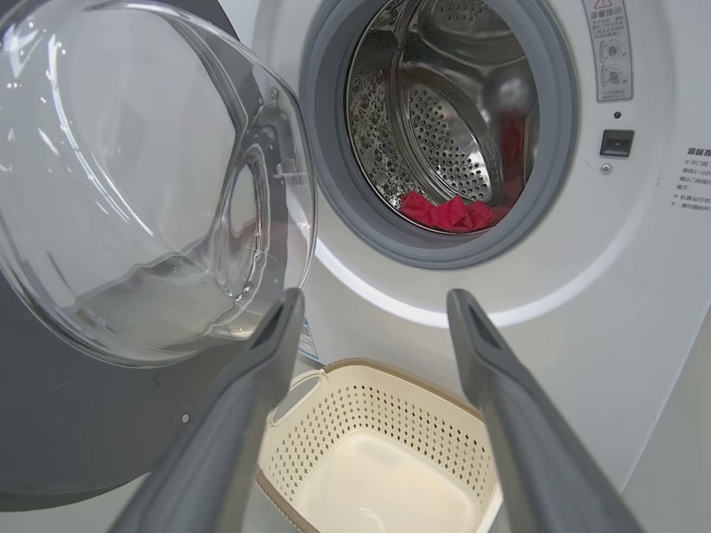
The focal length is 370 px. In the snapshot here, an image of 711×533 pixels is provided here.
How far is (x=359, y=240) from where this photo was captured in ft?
1.639

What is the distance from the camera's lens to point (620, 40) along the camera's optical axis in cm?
25.6

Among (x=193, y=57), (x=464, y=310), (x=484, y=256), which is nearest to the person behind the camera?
(x=464, y=310)

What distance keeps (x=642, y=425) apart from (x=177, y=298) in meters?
0.452

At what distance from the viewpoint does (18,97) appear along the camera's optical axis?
17.8 cm

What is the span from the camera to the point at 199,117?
9.91 inches

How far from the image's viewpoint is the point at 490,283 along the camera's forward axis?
40.3 cm

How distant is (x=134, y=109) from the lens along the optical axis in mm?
221

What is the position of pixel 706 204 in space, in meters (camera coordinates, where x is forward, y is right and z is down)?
(0.252, 0.250, -0.045)

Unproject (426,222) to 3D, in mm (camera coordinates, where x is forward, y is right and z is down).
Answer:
(507, 98, -61)

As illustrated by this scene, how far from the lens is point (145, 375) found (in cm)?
25.0

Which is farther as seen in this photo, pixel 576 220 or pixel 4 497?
pixel 576 220

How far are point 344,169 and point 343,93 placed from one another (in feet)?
0.307

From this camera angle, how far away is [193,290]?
0.248 metres

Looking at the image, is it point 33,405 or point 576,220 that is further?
point 576,220

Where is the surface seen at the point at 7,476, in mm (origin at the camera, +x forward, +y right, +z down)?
(167, -172, 103)

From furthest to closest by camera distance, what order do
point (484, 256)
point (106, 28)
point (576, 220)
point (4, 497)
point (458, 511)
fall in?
point (458, 511), point (484, 256), point (576, 220), point (106, 28), point (4, 497)

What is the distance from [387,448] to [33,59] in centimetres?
56.1

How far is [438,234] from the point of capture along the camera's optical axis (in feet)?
1.598

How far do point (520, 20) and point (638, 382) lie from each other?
1.109ft

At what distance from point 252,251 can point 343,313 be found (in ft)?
0.936

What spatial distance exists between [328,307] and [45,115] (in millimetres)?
426

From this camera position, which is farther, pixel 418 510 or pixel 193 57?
pixel 418 510
